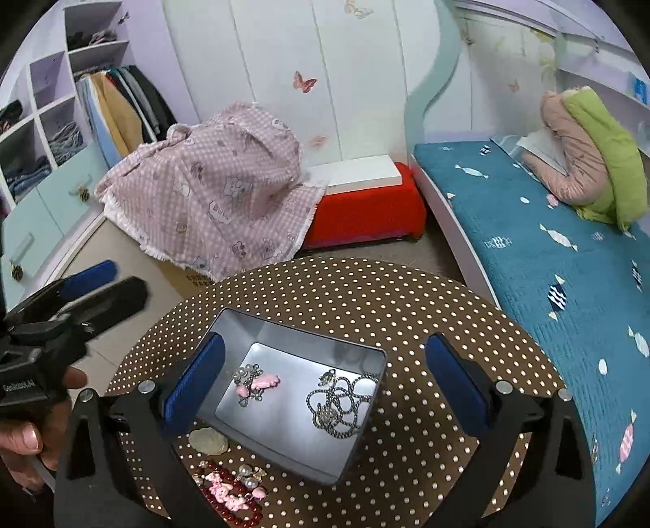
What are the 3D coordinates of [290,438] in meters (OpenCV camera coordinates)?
(-0.029, 0.146, 0.174)

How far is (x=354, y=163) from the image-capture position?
4.183 ft

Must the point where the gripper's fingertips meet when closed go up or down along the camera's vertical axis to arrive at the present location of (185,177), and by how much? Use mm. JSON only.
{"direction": "up", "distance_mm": 293}

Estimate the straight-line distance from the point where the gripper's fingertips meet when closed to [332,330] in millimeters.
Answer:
123

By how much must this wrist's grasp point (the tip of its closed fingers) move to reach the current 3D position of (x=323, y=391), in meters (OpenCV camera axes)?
(-0.002, 0.074, 0.070)

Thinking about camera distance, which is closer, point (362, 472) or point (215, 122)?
point (362, 472)

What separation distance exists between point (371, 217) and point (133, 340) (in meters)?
1.212

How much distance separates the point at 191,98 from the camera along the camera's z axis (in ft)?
3.331

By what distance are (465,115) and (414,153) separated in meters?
0.416

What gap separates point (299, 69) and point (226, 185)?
76.8 cm

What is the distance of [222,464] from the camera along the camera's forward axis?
0.523 ft

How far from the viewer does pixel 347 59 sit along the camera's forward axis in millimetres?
931

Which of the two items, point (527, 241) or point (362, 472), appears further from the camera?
point (527, 241)

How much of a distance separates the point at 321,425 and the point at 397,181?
1.112m

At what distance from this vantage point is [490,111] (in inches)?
39.78

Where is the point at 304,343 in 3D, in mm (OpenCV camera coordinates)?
(-17, 63, 193)

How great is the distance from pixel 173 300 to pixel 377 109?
4.645 feet

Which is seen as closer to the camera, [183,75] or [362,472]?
[362,472]

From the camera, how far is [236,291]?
0.316 metres

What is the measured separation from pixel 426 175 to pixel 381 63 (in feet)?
2.073

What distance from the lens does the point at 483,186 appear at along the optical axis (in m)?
0.847

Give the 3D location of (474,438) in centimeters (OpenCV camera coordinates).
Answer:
(12.0, 14.0, 13.9)

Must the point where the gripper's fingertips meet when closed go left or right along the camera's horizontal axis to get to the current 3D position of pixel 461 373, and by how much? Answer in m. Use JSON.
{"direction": "right", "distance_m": 0.050}

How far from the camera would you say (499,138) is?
107.2 centimetres

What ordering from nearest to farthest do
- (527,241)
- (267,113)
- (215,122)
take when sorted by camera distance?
(527,241)
(215,122)
(267,113)

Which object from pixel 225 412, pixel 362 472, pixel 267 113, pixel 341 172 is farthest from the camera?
pixel 341 172

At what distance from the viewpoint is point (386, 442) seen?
0.158 metres
